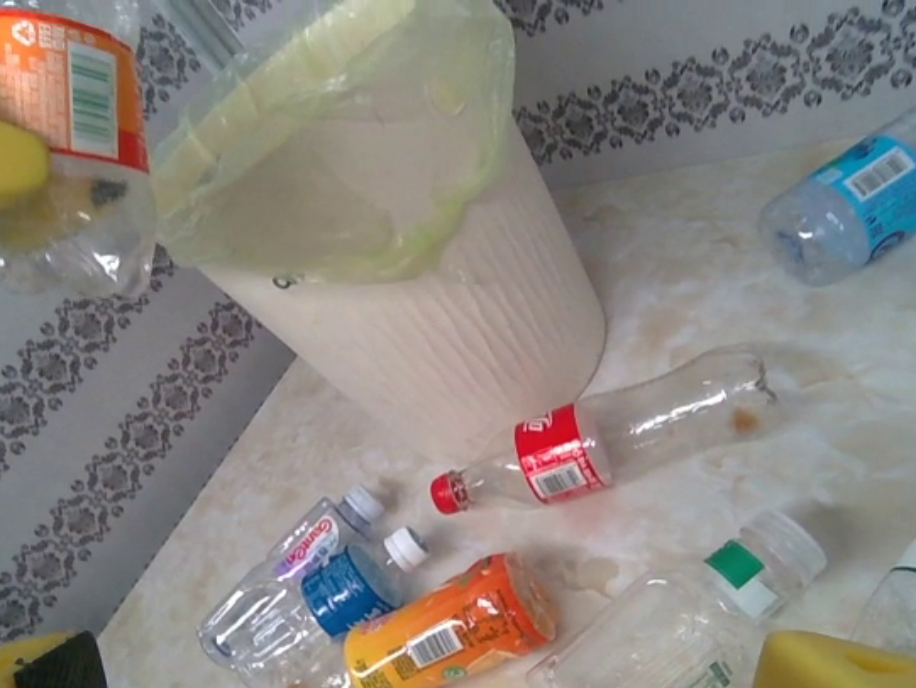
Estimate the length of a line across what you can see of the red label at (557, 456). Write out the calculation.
Actual size ≈ 5.9 cm
Edges: (542, 417), (574, 497)
Size in the image = √((574 − 542)² + (497 − 417)²) = 86 px
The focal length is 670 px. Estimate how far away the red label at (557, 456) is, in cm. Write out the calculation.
Distance from the camera = focal length × actual size / size in the image = 670 × 5.9 / 86 = 46.0 cm
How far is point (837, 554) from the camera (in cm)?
35.9
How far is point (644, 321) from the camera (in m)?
0.549
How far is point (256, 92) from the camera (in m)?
0.551
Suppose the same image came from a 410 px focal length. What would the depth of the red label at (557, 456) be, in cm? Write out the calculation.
Distance from the camera = focal length × actual size / size in the image = 410 × 5.9 / 86 = 28.1 cm
